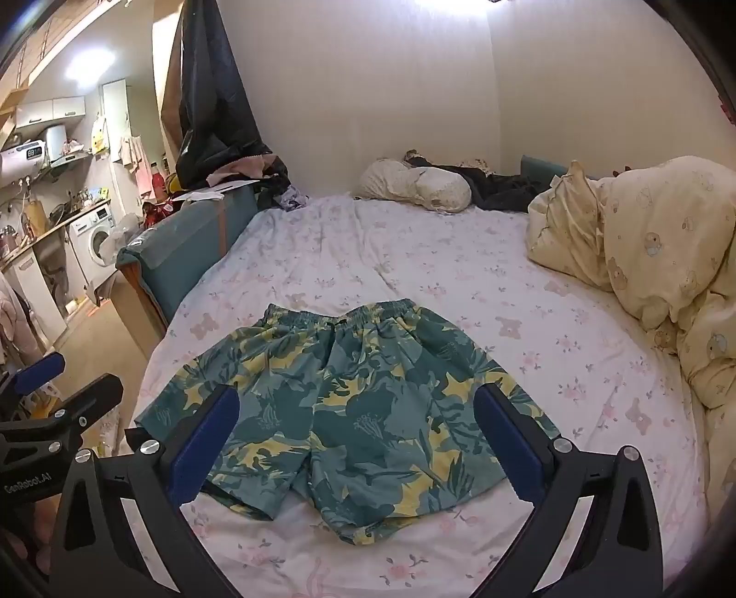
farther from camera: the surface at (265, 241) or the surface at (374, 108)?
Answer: the surface at (374, 108)
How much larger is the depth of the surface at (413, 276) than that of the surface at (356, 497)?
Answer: 15.2 inches
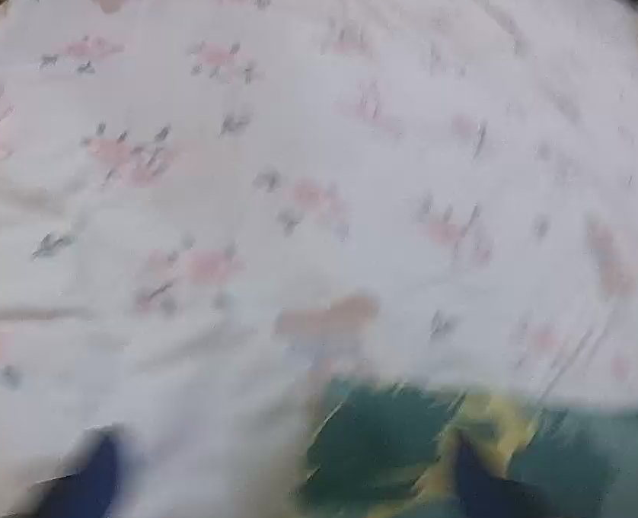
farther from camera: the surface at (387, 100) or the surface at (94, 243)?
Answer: the surface at (387, 100)
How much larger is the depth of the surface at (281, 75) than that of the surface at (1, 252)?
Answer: 4.5 inches
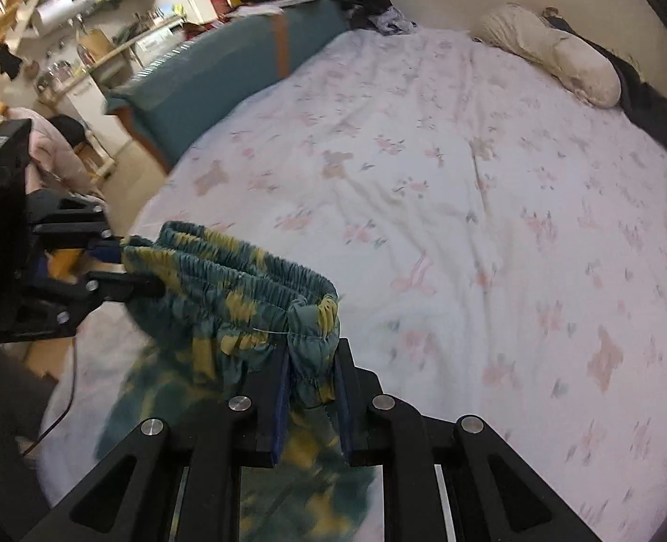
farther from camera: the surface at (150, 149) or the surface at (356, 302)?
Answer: the surface at (150, 149)
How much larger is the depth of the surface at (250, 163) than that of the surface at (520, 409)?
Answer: 9.3 inches
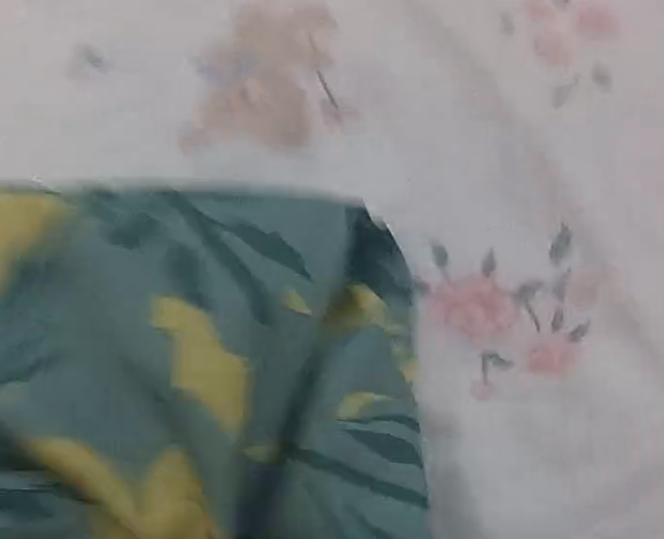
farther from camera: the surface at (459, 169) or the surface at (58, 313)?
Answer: the surface at (459, 169)
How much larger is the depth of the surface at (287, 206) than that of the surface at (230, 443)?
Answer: 1.4 inches
